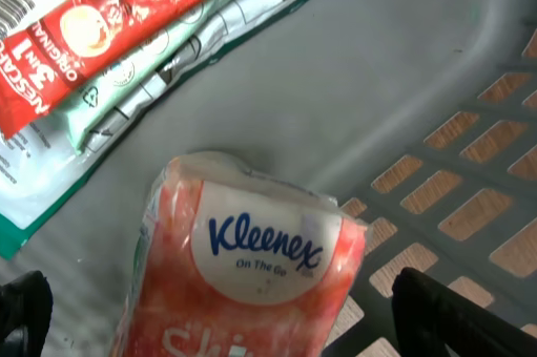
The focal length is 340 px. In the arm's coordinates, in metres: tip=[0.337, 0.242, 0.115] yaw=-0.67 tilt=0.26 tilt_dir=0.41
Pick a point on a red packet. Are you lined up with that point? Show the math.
Red packet: pixel (22, 77)
Spot straight below the gripper: (198, 191)
Offset right in the picture ≈ -0.067 m
Offset up in the picture ≈ 0.059 m
Picture right, in the arm's axes = (cos(yaw), sin(yaw)) = (cos(-0.67), sin(-0.67)) = (0.784, -0.621)
Picture up, in the arm's axes = (-sin(yaw), cos(yaw)) = (0.621, 0.784)
Move = offset right · picture right + offset up · picture up = -0.067 · (0.784, -0.621) + 0.059 · (0.621, 0.784) = (-0.016, 0.088) m
Goal = tip + move = (0.337, 0.242) + (-0.016, 0.088) = (0.321, 0.330) m
Length of the move = √((-0.016)² + 0.088²) = 0.089 m
Lined up (within 0.02 m)? 0.089 ≥ 0.02, so no
